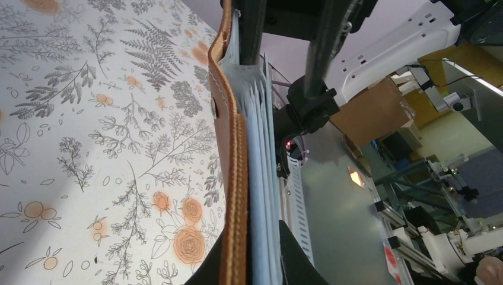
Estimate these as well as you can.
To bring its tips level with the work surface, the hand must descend 7.0 inches.
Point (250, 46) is 8.1 inches above the work surface.
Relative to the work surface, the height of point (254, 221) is 7.7 inches.
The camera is 9.5 inches above the work surface.
